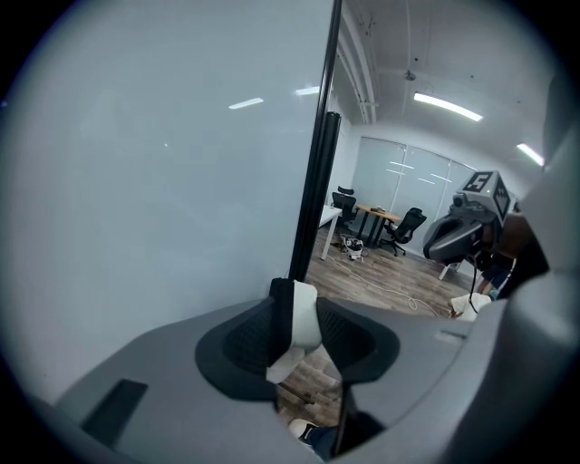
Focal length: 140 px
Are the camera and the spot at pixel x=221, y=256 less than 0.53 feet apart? yes
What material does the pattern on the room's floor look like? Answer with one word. Wood
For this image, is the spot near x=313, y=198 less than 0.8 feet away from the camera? yes
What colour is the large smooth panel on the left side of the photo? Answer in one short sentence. The panel is a pale greyish white.
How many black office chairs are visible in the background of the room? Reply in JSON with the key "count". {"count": 2}
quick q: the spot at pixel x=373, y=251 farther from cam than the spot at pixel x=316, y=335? yes
